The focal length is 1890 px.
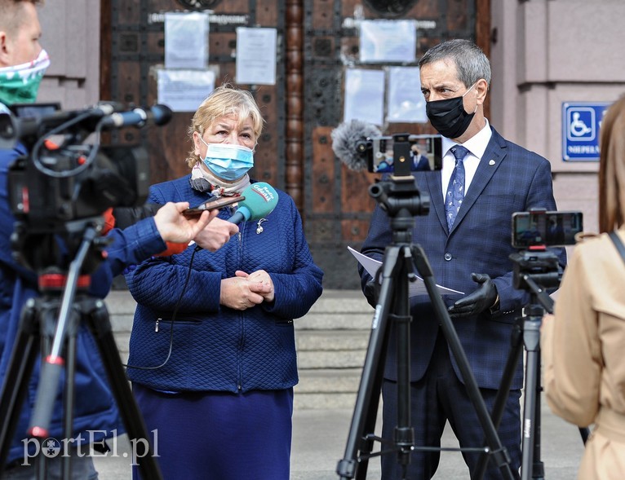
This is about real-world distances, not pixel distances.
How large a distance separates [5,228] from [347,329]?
871 cm

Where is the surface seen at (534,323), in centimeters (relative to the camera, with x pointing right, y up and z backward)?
(67, -25, -569)

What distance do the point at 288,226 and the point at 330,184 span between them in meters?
7.53

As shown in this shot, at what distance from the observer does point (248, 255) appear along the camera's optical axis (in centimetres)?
693

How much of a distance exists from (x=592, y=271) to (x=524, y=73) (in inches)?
392

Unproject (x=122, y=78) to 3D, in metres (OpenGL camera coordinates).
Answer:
(-1.43, 1.22, -14.32)

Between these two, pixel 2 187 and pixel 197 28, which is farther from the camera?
pixel 197 28

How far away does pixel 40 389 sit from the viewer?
13.0ft

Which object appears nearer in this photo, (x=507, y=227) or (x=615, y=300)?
(x=615, y=300)

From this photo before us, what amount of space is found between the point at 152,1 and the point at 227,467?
319 inches

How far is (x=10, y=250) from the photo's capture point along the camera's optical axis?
478 centimetres

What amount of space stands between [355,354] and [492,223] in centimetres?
605

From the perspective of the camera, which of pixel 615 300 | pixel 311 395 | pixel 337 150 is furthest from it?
pixel 311 395

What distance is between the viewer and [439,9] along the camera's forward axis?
48.2 feet

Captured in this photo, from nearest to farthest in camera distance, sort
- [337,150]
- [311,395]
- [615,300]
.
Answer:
[615,300] < [337,150] < [311,395]

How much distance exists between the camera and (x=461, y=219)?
22.6 feet

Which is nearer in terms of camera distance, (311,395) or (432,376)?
(432,376)

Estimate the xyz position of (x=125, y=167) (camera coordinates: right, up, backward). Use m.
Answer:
(-0.45, 0.17, -4.51)

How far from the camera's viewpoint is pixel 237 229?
6055 mm

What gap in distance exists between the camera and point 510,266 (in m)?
6.97

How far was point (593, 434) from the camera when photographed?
14.5 ft

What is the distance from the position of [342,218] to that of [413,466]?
790cm

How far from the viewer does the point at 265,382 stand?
6691mm
